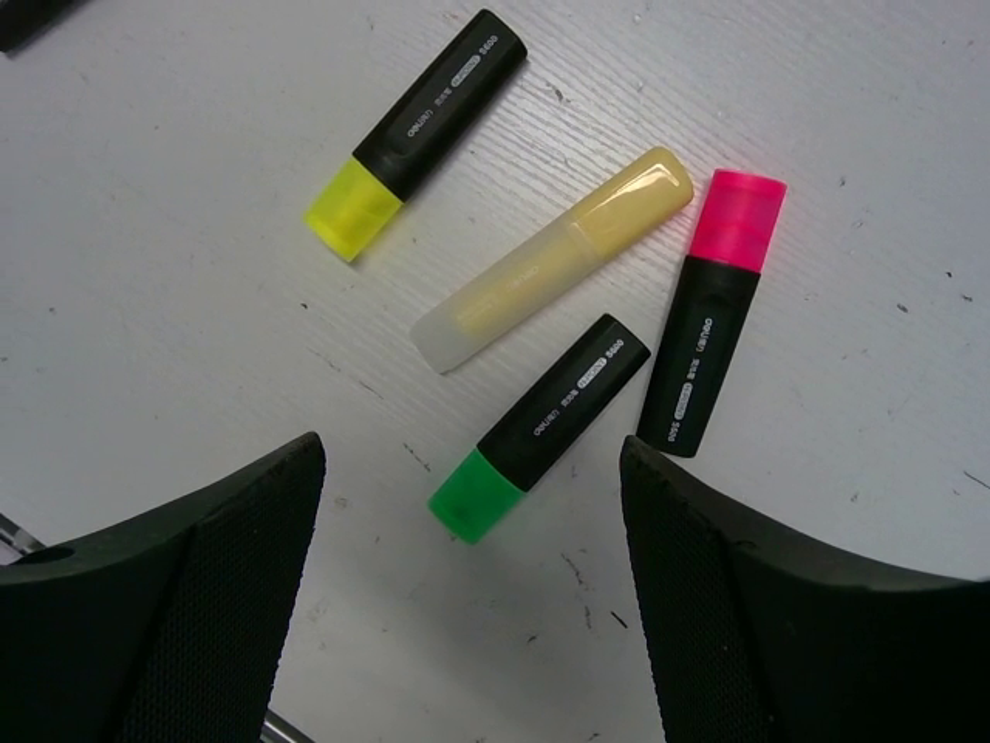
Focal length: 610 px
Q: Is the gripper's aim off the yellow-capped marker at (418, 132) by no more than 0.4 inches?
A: no
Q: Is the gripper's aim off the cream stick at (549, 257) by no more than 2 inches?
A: yes
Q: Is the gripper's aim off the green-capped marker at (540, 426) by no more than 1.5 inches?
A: no
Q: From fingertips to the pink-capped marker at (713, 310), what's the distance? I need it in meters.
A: 0.116
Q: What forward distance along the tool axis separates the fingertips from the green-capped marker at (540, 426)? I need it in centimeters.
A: 5.0
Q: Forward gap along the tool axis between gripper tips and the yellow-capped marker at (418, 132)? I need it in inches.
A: 5.1
